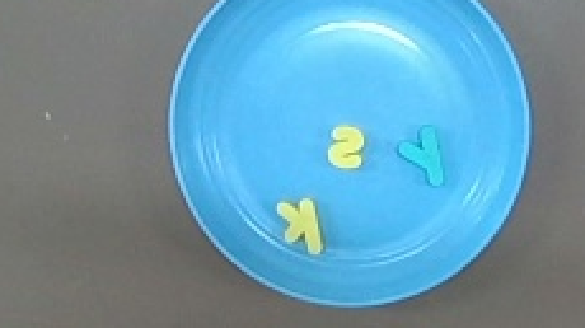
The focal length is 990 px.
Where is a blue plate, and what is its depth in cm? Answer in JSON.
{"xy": [253, 69], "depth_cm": 54.9}
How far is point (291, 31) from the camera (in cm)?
54.5
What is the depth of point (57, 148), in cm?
56.6
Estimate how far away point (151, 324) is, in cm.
59.1
